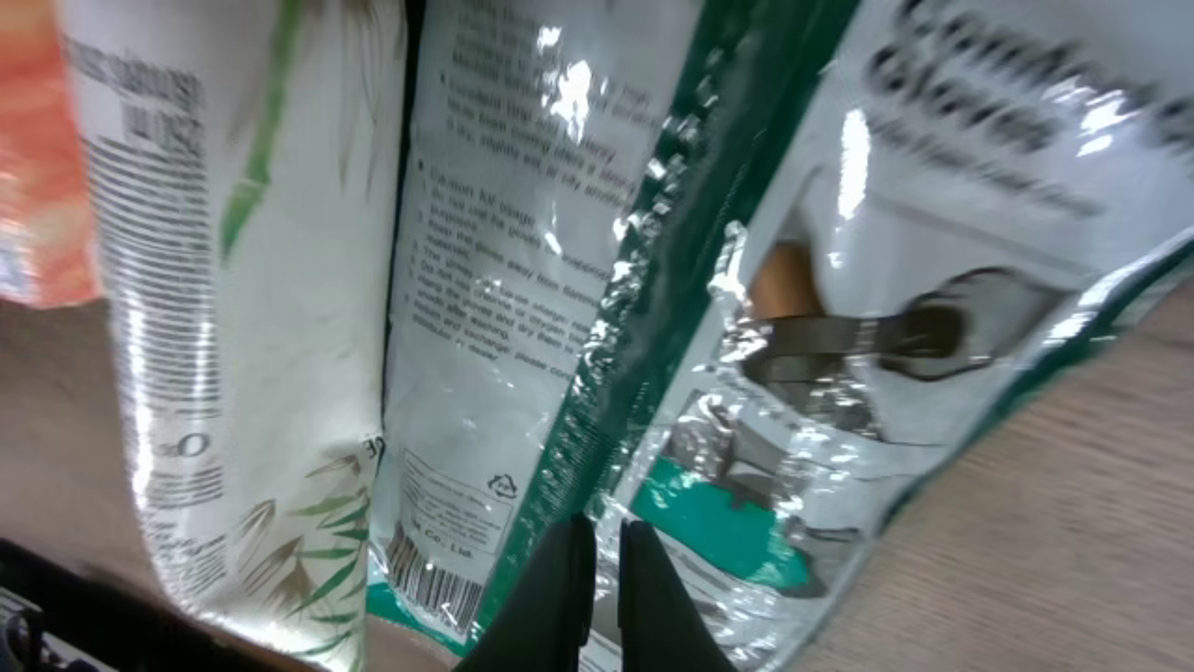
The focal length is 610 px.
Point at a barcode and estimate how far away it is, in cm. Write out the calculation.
Pixel: (441, 590)
Edges: (388, 550), (475, 615)
Size in pixels = √((475 − 388)² + (615 − 550)²) = 109 px
True size ≈ 3.4 cm
Depth = focal length × true size ÷ size in pixels = 610 × 3.4 ÷ 109 = 19.0 cm
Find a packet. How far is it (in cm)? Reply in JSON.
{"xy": [237, 94], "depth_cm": 8.8}
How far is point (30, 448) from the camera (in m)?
0.298
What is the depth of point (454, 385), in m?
0.148
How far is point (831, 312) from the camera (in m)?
0.102
